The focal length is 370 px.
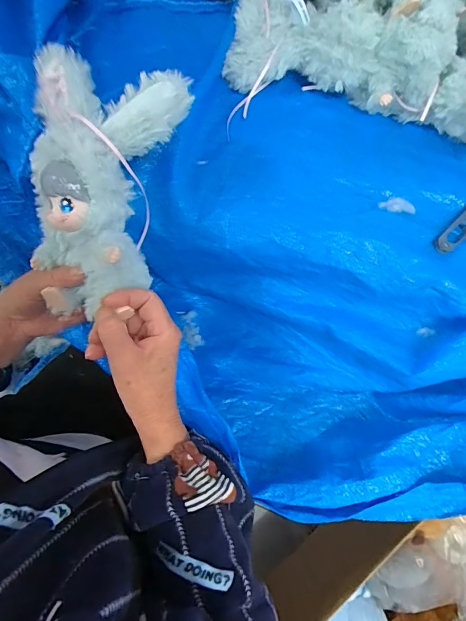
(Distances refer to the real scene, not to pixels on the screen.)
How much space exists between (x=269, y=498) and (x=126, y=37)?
0.54 metres

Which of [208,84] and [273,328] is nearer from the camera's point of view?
[208,84]

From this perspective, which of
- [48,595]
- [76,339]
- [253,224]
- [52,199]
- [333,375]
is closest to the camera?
[48,595]

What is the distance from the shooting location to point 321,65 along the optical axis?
0.39m

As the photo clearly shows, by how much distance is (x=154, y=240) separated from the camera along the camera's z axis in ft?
1.30

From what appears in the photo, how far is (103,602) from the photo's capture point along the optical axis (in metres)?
0.19

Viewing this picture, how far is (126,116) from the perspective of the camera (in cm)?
29.5

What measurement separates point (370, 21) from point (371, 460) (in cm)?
44.6

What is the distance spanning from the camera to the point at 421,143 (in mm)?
404

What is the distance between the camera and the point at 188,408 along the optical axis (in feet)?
1.40

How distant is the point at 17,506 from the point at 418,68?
0.49 meters

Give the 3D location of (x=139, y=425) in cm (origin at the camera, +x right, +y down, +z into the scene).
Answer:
(-7.6, 9.3, 29.5)

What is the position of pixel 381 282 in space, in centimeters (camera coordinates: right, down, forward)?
(14.5, -2.8, 35.9)

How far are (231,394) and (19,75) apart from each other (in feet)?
1.37

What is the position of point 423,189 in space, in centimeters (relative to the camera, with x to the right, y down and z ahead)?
(19.8, -12.6, 38.0)

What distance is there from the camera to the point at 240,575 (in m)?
0.27

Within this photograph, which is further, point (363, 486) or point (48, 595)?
point (363, 486)

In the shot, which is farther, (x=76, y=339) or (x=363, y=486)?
(x=76, y=339)

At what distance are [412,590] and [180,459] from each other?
22.55 inches

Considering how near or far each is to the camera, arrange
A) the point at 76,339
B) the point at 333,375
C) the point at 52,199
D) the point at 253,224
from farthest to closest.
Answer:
the point at 76,339
the point at 333,375
the point at 253,224
the point at 52,199

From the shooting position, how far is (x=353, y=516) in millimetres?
383

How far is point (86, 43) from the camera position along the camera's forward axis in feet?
1.33

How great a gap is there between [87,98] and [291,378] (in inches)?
13.78
